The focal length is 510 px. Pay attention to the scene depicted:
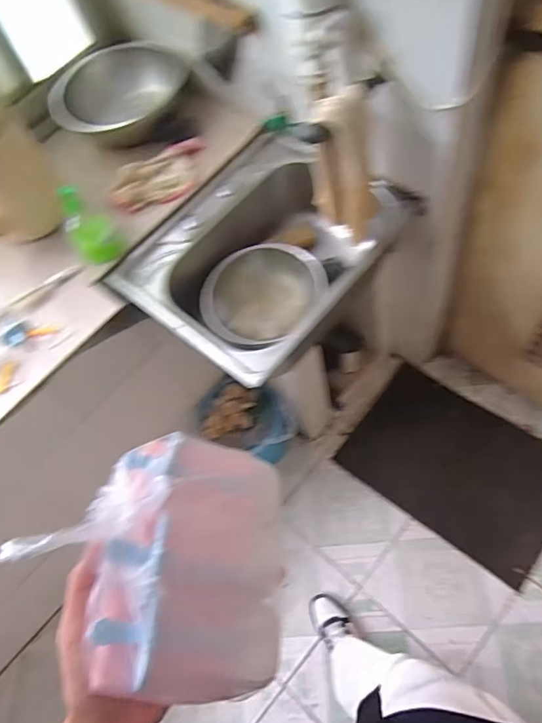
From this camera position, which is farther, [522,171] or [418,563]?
[418,563]

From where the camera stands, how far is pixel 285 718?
117.1 cm

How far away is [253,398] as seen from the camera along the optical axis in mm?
1378

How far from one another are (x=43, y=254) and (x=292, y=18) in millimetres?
661

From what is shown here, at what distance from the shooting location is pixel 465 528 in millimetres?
1291

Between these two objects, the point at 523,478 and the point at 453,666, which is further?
the point at 523,478

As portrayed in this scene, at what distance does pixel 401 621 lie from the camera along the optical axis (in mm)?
1204

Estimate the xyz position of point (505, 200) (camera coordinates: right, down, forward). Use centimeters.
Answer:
(42.5, -29.0, 91.4)

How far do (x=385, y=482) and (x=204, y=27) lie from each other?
114.8cm

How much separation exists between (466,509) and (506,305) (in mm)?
539

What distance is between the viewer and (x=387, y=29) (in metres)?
0.730

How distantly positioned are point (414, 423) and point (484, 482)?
22.8 cm

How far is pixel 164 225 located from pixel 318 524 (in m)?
0.844

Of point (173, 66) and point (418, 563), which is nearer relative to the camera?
point (173, 66)

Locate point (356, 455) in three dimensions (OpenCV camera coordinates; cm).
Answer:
(24.3, 26.6, 143.2)

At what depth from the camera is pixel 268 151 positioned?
106.6 centimetres

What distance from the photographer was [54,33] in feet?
3.595

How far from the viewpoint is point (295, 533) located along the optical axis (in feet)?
4.458

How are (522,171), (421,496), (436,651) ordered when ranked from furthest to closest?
(421,496) → (436,651) → (522,171)

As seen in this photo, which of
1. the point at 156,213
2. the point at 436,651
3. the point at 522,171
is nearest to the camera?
the point at 522,171

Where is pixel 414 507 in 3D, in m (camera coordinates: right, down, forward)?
(0.384, 0.391, 1.355)

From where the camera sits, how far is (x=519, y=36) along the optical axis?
690 mm

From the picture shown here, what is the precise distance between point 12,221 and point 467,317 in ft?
3.354
